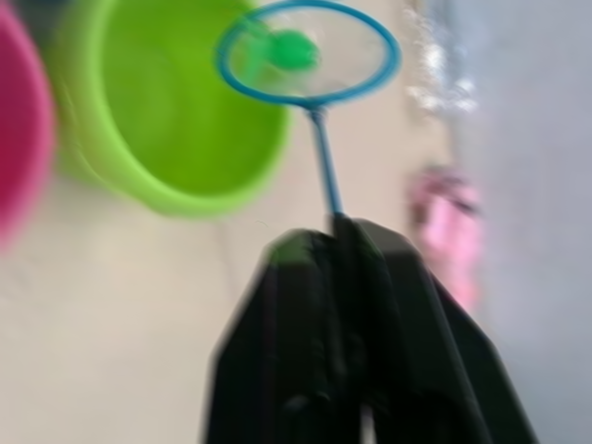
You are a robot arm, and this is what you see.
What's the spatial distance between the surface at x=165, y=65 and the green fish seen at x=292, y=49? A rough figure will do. about 11 cm
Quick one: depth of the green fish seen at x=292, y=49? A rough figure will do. about 19 cm
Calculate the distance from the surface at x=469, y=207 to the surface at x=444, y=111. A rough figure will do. about 12 cm
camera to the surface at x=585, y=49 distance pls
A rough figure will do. about 50 cm
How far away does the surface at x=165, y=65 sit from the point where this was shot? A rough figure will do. about 27 cm
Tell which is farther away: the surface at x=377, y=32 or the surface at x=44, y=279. the surface at x=44, y=279
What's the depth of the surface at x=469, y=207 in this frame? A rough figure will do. about 60 cm
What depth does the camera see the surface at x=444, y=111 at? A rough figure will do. about 58 cm
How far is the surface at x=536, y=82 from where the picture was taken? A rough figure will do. about 55 cm
